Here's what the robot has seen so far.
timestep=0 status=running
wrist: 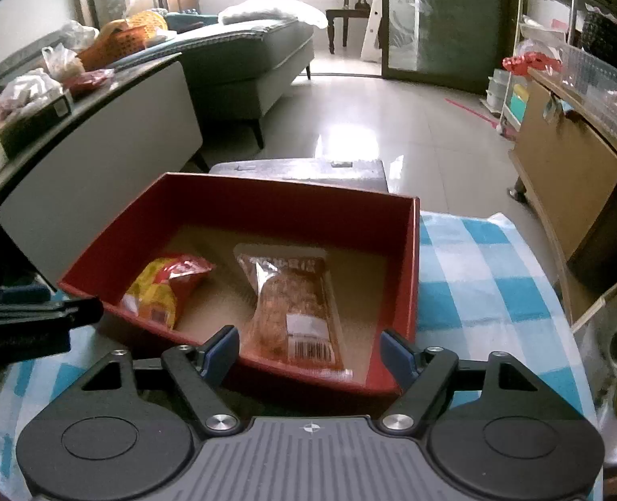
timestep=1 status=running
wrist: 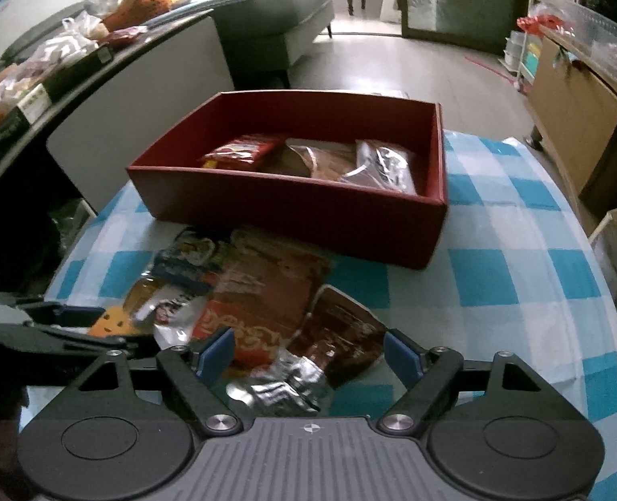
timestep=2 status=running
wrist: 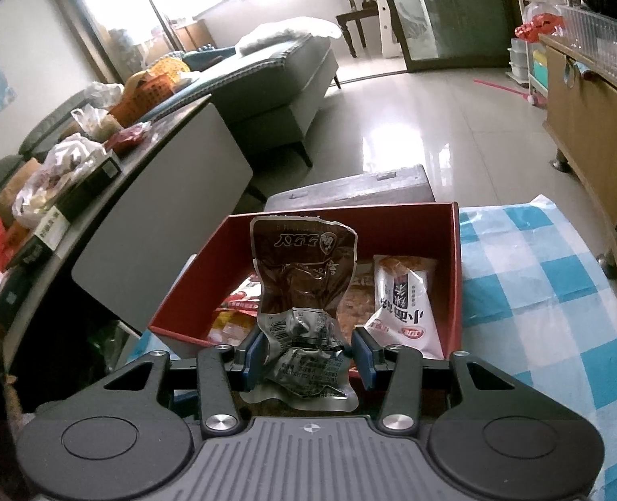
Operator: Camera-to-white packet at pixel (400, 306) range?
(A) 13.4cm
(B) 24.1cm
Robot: B
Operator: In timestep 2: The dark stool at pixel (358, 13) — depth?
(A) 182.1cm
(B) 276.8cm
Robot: A
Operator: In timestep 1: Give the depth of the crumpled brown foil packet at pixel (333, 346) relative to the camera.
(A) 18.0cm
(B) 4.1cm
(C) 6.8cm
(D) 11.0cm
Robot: A
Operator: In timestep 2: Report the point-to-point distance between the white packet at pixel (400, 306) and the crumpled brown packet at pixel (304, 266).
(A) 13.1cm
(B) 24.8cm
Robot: A
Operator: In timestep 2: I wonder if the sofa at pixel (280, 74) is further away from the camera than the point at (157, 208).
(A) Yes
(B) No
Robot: A
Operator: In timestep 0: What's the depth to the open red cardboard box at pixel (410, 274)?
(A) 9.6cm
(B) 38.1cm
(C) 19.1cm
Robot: C
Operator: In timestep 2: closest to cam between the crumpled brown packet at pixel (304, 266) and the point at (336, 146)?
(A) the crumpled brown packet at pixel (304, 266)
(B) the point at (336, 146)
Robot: A
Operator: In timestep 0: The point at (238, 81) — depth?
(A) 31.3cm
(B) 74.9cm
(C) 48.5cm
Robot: B
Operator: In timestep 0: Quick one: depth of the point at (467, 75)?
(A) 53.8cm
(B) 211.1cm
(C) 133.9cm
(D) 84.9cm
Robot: C
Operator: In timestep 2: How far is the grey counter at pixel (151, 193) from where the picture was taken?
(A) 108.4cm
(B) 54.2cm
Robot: B
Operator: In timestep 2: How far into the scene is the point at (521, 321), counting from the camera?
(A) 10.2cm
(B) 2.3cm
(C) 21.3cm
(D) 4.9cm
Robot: C
